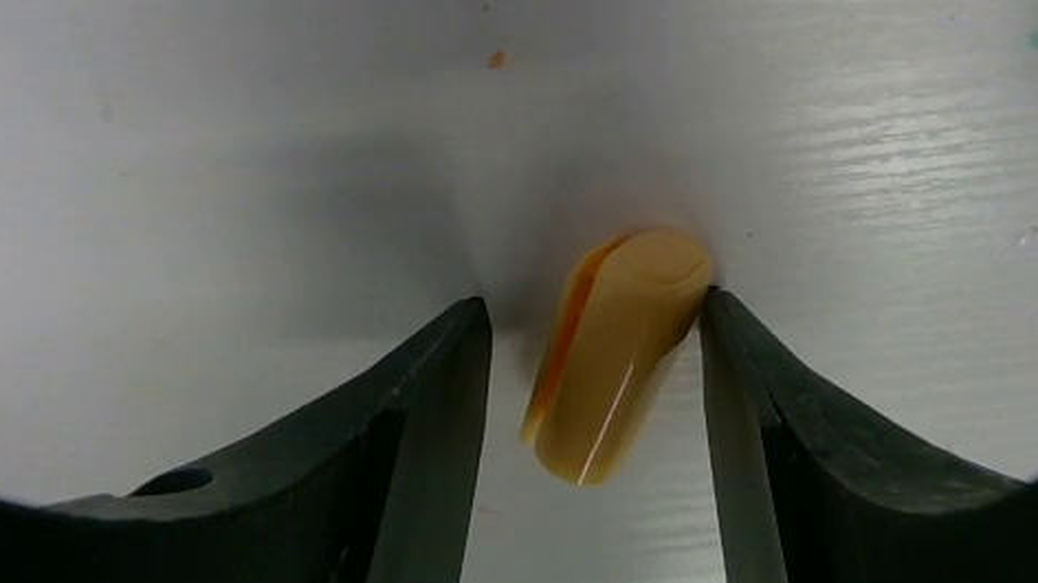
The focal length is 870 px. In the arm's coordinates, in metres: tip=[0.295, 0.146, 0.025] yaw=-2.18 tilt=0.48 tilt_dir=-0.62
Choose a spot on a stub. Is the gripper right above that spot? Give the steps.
Stub: at (619, 375)
Where the gripper would land: (593, 312)
Error right in the image ≈ 0.004 m
Error up in the image ≈ -0.006 m
Image right, in the arm's axes = (cos(yaw), sin(yaw)) = (cos(-2.18), sin(-2.18)) = (-0.572, -0.820)
Image up, in the arm's axes = (-sin(yaw), cos(yaw)) = (0.820, -0.572)
Move = error right × image right + error up × image up = 0.004 × (-0.572, -0.820) + (-0.006) × (0.820, -0.572) = (-0.007, 0.000) m
New position = tip + move = (0.295, 0.146) + (-0.007, 0.000) = (0.288, 0.146) m
Length of the move = √((-0.007)² + 0.000²) = 0.007 m
Lined up (within 0.02 m)? 0.007 < 0.02, so yes
